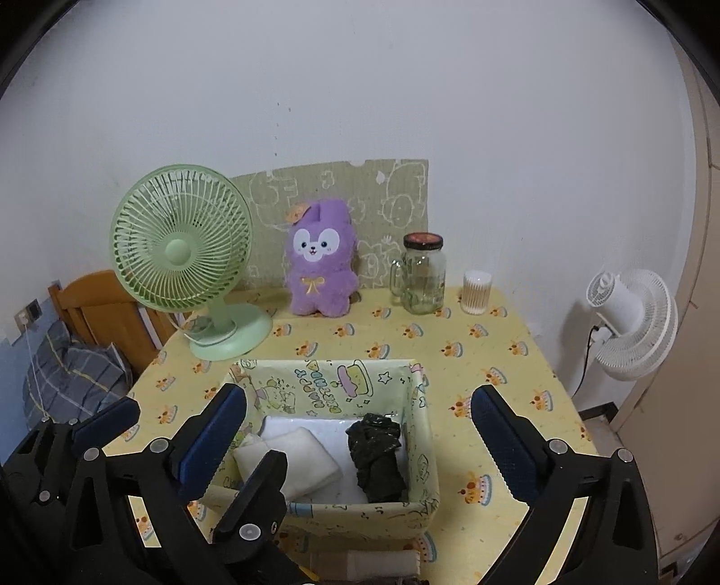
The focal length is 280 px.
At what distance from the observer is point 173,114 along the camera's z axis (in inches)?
16.22

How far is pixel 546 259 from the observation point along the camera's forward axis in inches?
21.99

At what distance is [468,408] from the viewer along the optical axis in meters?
0.316

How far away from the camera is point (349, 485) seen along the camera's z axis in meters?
0.238

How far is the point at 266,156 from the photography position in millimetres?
484

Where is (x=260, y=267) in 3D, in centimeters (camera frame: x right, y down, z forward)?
(-22.7, -9.6, 61.2)

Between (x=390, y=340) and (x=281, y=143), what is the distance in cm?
43.7

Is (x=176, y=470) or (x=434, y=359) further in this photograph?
(x=434, y=359)

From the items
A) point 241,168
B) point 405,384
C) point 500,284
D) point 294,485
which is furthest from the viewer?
point 500,284

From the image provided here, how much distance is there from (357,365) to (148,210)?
0.324 metres

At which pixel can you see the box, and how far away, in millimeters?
(423, 450), 182 millimeters

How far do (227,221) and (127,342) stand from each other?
31.40 inches

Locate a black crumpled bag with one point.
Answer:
(376, 455)

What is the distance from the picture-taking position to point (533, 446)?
64 mm

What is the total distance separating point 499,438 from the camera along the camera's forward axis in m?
0.081

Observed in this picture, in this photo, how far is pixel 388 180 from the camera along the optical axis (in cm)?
50.5

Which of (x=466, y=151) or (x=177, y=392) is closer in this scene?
(x=177, y=392)

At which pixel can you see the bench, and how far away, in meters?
(495, 342), 0.424 meters

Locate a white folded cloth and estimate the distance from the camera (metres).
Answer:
(297, 459), 0.239 metres

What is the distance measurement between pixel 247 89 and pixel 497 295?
27.41 inches

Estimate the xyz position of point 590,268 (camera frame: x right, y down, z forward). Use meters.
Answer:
(0.637, -0.108, 0.556)
